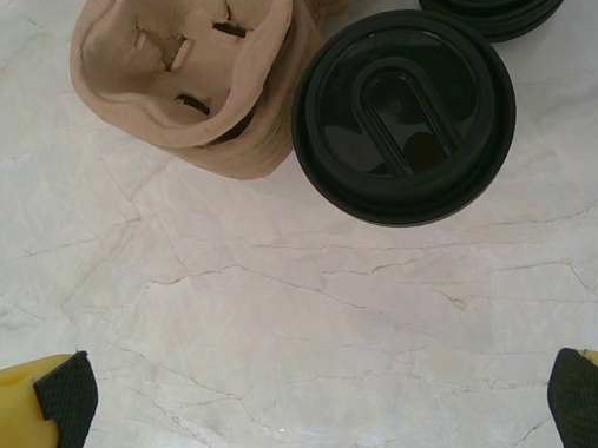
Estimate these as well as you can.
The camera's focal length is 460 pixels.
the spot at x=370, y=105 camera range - 17.6 cm
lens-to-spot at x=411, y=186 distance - 16.6 cm
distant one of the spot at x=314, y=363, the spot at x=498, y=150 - The spot at x=314, y=363
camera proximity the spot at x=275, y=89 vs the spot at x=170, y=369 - The spot at x=275, y=89
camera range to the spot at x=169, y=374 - 32.1 cm
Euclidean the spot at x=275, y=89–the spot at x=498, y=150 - 10.9 cm
